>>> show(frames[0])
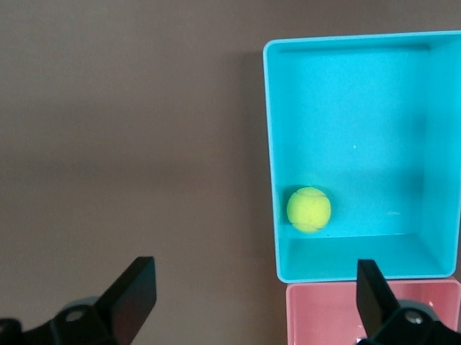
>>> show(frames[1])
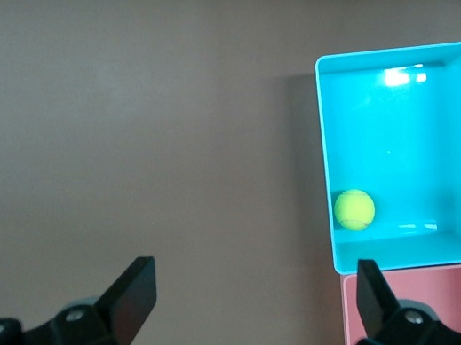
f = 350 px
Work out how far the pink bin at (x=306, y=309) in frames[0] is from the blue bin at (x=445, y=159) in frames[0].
Roughly 34.7 cm in a straight line.
